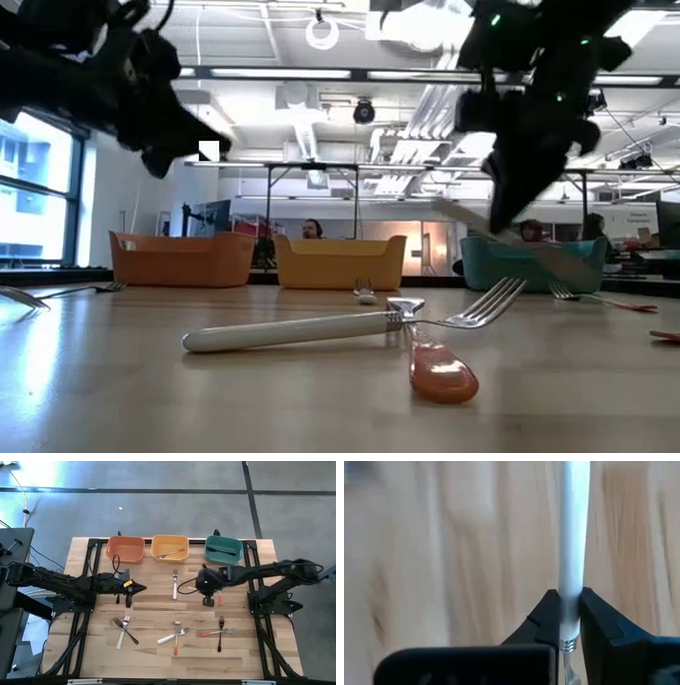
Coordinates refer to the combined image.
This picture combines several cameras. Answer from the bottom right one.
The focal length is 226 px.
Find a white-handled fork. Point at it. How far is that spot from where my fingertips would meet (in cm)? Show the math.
Where the fingertips would meet: pixel (567, 598), depth ≈ 10.9 cm
White-handled fork: pixel (573, 518), depth ≈ 8.9 cm
Forward = object depth − fingertip depth = 8.9 − 10.9 = -2.0 cm
Right of the fingertips ≈ 0.0 cm
Down from the fingertips ≈ -3.5 cm
Total distance = √(forward² + right² + down²) = √((-2.0)² + 0.0² + (-3.5)²) = 4.0 cm
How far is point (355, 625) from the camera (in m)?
0.168
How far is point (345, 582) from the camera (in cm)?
17.1
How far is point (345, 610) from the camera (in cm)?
16.9
